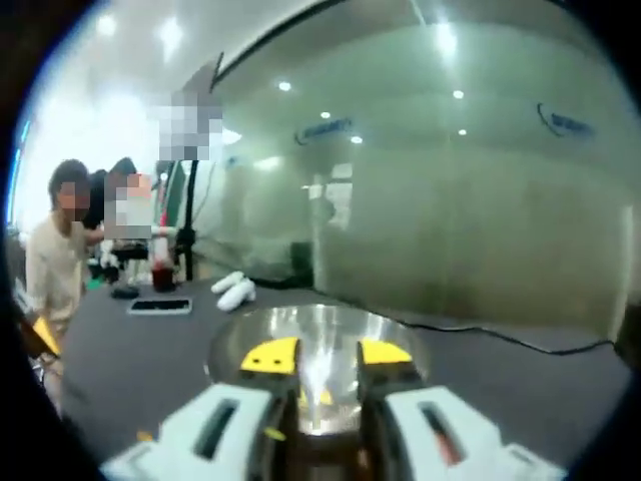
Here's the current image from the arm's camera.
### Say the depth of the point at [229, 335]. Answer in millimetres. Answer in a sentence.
The distance from the camera to the point at [229, 335] is 178 millimeters.

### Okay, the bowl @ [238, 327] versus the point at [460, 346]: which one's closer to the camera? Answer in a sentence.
Between the bowl @ [238, 327] and the point at [460, 346], the lens is nearest to the bowl @ [238, 327].

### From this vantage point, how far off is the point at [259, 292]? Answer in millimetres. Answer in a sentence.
Along the camera's viewing axis, the point at [259, 292] is 587 millimeters out.

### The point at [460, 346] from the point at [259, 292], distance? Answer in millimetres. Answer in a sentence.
The real-world distance between the point at [460, 346] and the point at [259, 292] is approximately 533 millimeters.

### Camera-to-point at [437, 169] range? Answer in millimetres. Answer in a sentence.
Seen from the camera, the point at [437, 169] lies at a depth of 460 millimeters.

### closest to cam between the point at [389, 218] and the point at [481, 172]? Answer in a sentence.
The nearer to the camera, of the point at [389, 218] and the point at [481, 172], is the point at [481, 172].

